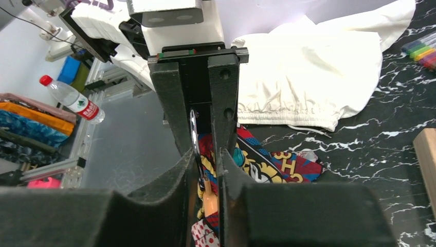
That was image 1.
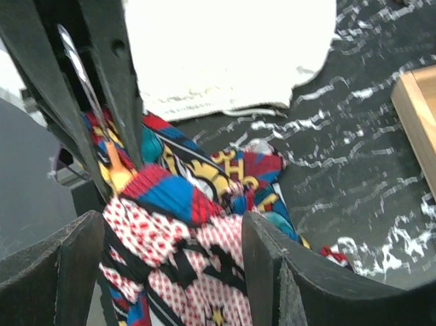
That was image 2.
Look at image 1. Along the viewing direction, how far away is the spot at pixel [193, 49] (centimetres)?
17.0 cm
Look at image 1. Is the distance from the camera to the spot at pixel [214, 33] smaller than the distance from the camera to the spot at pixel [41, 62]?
yes
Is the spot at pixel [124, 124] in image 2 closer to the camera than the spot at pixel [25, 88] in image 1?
yes
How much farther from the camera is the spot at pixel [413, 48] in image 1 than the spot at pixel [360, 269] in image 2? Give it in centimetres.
7.6 cm
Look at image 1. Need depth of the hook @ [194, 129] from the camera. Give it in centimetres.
18.1 cm
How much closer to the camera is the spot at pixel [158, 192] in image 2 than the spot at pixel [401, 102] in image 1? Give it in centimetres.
32.2 cm
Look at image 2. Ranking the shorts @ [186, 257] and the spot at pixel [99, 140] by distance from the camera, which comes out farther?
the spot at pixel [99, 140]
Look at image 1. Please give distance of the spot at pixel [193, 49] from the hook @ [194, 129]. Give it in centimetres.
6.1 cm
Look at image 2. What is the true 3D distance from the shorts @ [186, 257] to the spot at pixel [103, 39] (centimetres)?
12.3 cm
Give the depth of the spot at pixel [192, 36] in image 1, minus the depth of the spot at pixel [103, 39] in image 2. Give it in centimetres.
-3.1 cm
